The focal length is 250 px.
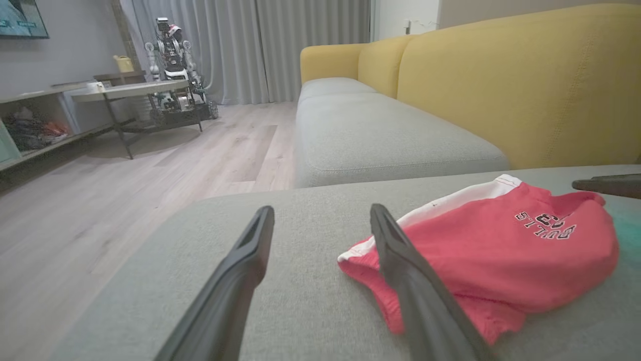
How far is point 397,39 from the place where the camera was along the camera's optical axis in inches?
63.22

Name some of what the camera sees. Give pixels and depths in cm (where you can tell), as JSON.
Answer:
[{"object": "garment", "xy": [500, 250], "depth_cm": 20.4}, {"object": "low table", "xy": [130, 92]}]

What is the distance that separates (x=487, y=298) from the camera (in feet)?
0.56

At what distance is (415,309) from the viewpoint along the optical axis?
0.06 m

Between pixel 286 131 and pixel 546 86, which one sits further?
pixel 286 131

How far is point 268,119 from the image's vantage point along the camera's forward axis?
2571mm

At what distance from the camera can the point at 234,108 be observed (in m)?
3.32

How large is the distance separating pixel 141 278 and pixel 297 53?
12.155ft

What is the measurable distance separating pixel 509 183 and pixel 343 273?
0.884ft

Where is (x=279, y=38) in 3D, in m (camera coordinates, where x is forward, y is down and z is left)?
(3.414, -1.890, 0.538)

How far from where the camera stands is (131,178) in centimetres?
144.6

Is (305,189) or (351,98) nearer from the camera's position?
(305,189)

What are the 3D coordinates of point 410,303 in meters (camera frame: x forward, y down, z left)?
(0.068, 0.036, -0.026)

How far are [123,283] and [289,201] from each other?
0.23m

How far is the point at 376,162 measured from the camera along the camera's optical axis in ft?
1.99

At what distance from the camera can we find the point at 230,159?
5.344ft

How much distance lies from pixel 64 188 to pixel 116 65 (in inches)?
77.89

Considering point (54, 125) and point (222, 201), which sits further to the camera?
point (54, 125)
